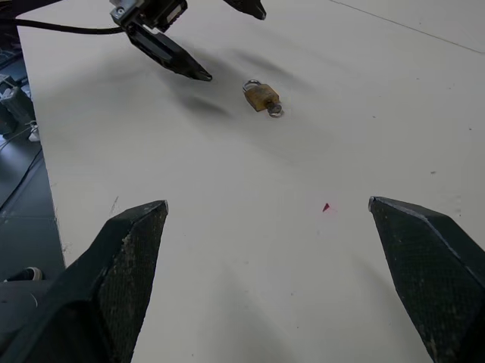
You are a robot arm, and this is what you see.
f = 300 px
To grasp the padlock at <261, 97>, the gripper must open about 1.0 inches.
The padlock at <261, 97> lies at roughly 10.3 inches from the camera.
